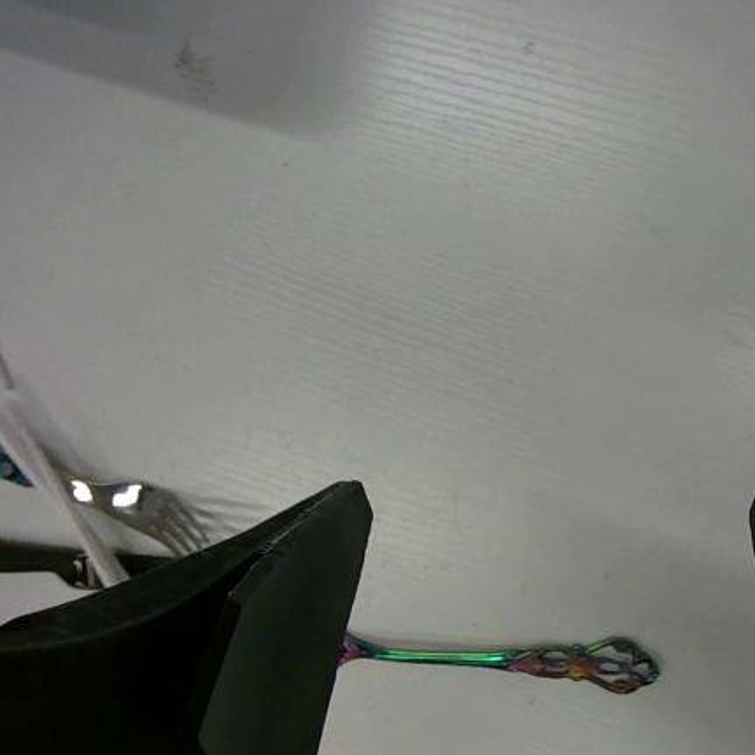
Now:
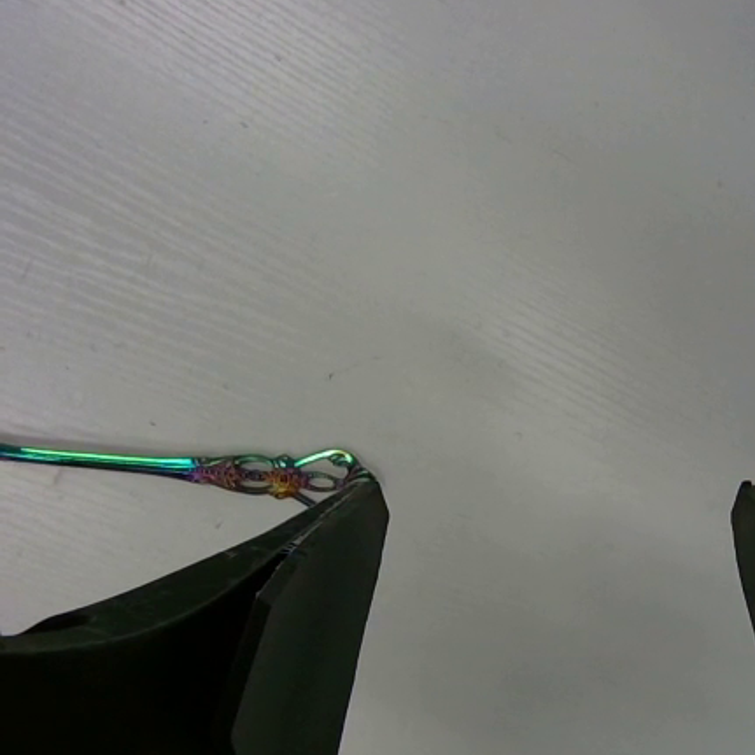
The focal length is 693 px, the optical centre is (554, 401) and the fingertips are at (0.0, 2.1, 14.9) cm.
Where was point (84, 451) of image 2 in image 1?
[429, 650]
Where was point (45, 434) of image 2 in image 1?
[402, 639]
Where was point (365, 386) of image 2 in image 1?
[636, 583]
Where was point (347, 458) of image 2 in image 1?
[629, 645]
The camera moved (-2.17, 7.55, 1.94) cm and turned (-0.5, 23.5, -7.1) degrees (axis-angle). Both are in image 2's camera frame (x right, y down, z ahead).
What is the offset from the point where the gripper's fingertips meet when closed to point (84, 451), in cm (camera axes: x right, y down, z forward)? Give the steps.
Same point in image 1: (429, 650)
Lens distortion: small
Corrected for the turn = (429, 650) rotated by (0.5, -23.5, 7.1) degrees = (54, 650)
Disparity in y = 650 − 451 = 199 px
Pixels from centre = 650 − 401 = 249 px
Depth = (focal length × move down − pixels from centre × move ahead) / disparity = (693 × 7.55 − 249 × 1.94) / 199 = (5232.15 − 483.06) / 199 = 4749.09 / 199 = 23.9 cm
Right of the camera ≈ -16.4 cm
Down from the camera ≈ 1.7 cm
Offset = (right, down, depth) − fingertips = (-16.4, 1.7, 23.9) − (0.0, 2.1, 14.9) = (-16.4, -0.4, 9.0) cm
Would closing now pinch that exact spot? no
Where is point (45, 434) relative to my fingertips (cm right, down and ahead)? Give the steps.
Same point in image 1: (402, 639)
Lens distortion: small
Corrected for the turn = (402, 639) rotated by (0.5, -23.5, 7.1) degrees = (17, 638)
Disparity in y = 638 − 434 = 204 px
Pixels from centre = 638 − 401 = 237 px
Depth = (focal length × move down − pixels from centre × move ahead) / disparity = (693 × 7.55 − 237 × 1.94) / 204 = (5232.15 − 459.78) / 204 = 4772.37 / 204 = 23.4 cm
Right of the camera ≈ -17.4 cm
Down from the camera ≈ 1.1 cm
Offset = (right, down, depth) − fingertips = (-17.4, 1.1, 23.4) − (0.0, 2.1, 14.9) = (-17.4, -1.0, 8.5) cm
Would closing now pinch that exact spot? no
